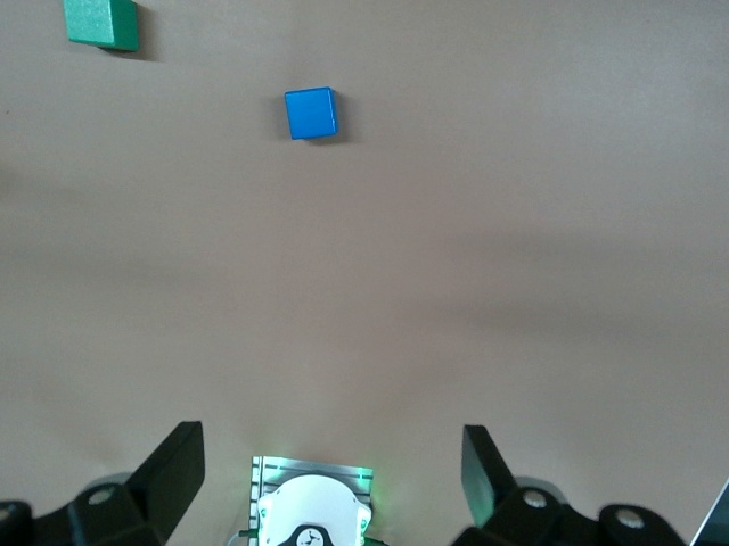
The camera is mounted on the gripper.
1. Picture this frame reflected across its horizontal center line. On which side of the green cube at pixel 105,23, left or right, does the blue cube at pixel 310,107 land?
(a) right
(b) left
(a) right
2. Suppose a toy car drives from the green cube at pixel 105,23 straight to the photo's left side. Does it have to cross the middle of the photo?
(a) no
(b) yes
(a) no
